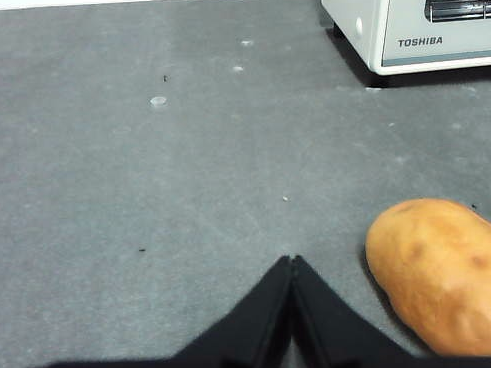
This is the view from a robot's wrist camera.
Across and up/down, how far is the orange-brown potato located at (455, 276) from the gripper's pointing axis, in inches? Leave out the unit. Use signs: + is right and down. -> 2.7, 1.4
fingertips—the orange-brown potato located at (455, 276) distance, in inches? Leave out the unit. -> 4.0
